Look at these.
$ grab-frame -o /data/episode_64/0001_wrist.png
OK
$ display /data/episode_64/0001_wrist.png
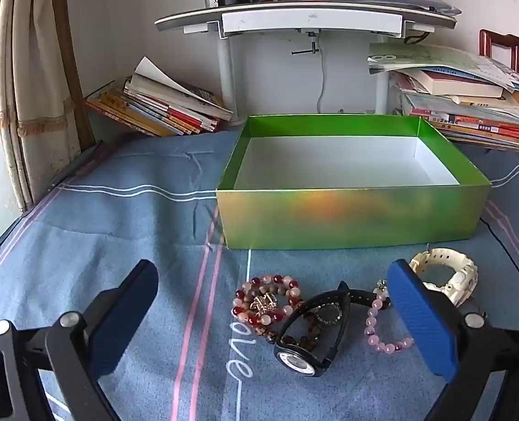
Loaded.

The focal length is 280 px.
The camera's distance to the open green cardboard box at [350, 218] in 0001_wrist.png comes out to 25 cm.
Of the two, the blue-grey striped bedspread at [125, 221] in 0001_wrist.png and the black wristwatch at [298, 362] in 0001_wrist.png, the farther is the blue-grey striped bedspread.
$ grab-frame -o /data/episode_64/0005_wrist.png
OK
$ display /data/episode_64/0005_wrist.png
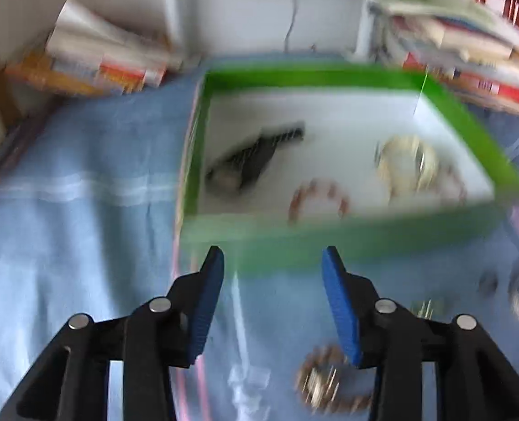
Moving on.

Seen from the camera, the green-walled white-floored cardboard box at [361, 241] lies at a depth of 17 cm.
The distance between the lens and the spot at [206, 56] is 49 cm.
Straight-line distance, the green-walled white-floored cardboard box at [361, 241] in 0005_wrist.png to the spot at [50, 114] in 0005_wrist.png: 51 cm.
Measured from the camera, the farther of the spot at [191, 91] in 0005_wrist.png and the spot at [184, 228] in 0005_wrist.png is the spot at [191, 91] in 0005_wrist.png.
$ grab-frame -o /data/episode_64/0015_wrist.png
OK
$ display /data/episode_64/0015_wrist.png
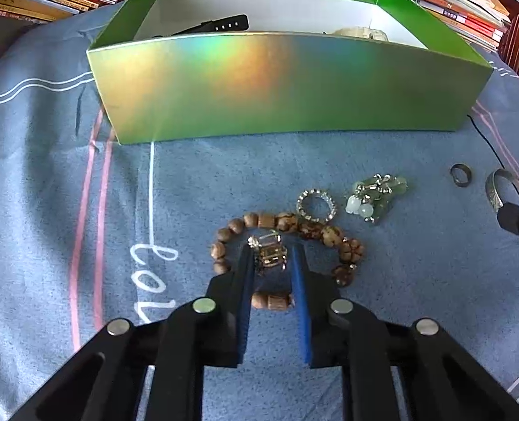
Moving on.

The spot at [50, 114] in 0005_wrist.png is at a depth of 37 cm.
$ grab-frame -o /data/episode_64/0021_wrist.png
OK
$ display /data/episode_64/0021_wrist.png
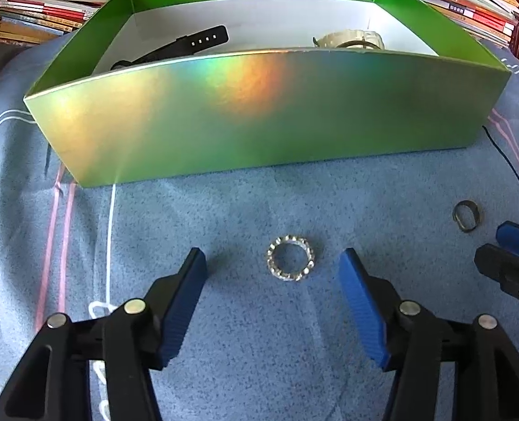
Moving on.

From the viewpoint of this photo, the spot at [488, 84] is 11 cm away.
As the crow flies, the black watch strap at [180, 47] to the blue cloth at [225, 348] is 22 cm.
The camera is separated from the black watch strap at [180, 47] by 20 cm.
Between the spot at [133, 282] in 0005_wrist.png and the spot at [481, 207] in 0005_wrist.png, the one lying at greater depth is the spot at [133, 282] in 0005_wrist.png.
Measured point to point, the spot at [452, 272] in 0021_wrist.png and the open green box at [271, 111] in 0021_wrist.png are 13 cm apart.
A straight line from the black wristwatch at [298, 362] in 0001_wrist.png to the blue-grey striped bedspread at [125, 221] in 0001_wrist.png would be 28 cm long.
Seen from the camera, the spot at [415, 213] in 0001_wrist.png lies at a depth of 24 cm.
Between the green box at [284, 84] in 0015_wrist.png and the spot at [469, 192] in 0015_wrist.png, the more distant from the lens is the spot at [469, 192] in 0015_wrist.png.
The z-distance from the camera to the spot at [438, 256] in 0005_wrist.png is 21 cm.
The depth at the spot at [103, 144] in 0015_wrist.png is 17 cm.
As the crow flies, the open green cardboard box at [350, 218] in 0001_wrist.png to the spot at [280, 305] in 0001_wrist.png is 10 cm.
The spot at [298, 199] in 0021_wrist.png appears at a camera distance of 15 cm.
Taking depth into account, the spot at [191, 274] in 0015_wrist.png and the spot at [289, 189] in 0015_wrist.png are 7 cm apart.
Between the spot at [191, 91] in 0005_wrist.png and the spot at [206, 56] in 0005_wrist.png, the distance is 17 cm.
